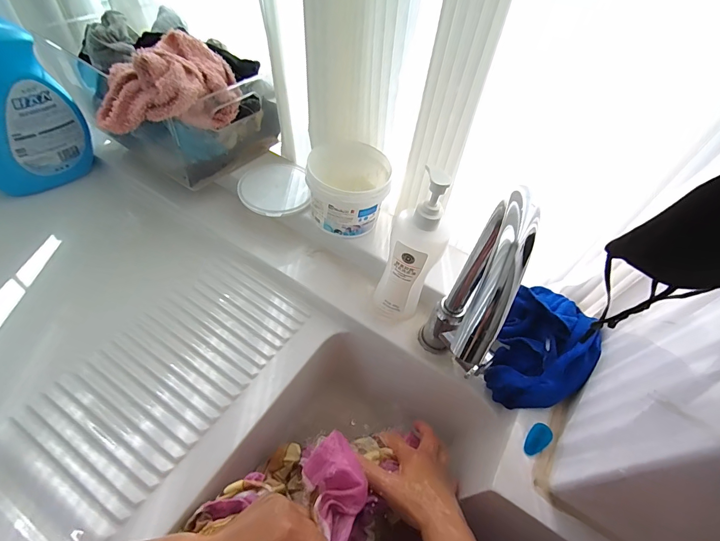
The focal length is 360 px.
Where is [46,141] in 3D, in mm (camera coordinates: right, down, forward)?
(-473, -194, 556)

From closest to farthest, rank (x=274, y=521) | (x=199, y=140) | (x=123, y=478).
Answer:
(x=274, y=521) < (x=123, y=478) < (x=199, y=140)

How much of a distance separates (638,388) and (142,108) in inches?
23.85

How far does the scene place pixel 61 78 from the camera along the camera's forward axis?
55.8cm

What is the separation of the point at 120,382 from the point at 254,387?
0.147 metres

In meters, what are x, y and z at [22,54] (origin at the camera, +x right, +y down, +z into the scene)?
(-0.463, -0.297, 0.505)

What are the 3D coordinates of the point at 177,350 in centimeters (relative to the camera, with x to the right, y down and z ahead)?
(-22.9, 10.1, 45.9)

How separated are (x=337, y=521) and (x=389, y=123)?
0.469m

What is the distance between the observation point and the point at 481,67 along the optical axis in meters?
0.378

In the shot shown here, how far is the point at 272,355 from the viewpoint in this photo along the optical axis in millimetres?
486

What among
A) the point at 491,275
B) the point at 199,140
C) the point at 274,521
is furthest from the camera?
the point at 199,140

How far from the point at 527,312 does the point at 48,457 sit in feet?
1.815

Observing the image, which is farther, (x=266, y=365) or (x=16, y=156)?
(x=16, y=156)

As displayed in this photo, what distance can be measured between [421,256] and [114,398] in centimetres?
38.3

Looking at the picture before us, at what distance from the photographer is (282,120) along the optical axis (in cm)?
59.3

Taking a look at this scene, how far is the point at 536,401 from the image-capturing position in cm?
42.1

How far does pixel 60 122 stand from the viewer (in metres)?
0.557

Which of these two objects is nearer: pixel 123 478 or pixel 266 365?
pixel 123 478

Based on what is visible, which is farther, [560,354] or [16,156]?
[16,156]

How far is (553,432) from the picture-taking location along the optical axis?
0.412 meters

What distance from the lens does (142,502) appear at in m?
0.365

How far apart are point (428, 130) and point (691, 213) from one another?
29.2 centimetres

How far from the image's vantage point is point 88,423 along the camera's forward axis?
15.78 inches
